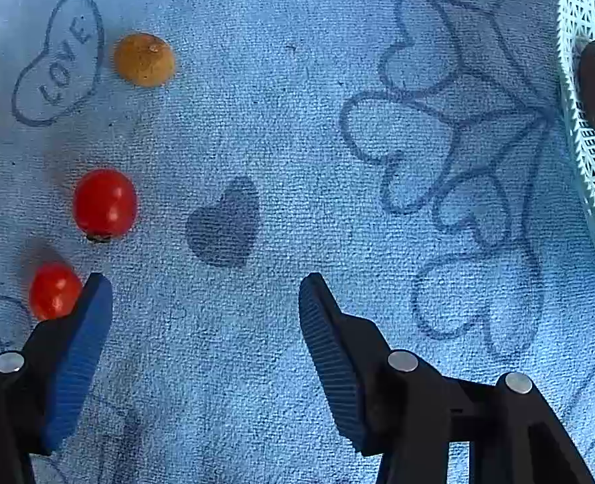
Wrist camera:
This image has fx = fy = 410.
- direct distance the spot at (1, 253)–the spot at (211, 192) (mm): 117
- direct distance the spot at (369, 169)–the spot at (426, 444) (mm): 117
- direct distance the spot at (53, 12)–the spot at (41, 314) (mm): 169
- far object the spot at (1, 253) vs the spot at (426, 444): spot at (1, 253)
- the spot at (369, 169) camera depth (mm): 164
